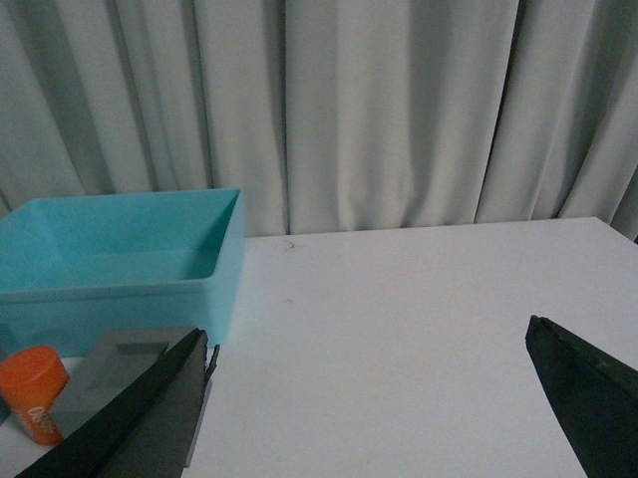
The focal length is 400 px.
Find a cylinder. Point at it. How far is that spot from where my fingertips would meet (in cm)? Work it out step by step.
Where the fingertips would meet: pixel (350, 332), depth ≈ 10.0 cm
Cylinder: pixel (32, 391), depth ≈ 32.9 cm
Ahead = object depth - fingertip depth = 32.9 - 10.0 = 22.9 cm
Right of the fingertips ≈ -24.8 cm
Down from the fingertips ≈ 10.2 cm
Total distance = sqrt(ahead^2 + right^2 + down^2) = sqrt(22.9^2 + (-24.8)^2 + 10.2^2) = 35.3 cm
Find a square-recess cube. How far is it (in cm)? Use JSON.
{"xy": [115, 367], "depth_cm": 34.9}
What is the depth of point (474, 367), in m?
0.423
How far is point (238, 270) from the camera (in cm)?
56.0
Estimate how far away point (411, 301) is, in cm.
52.0
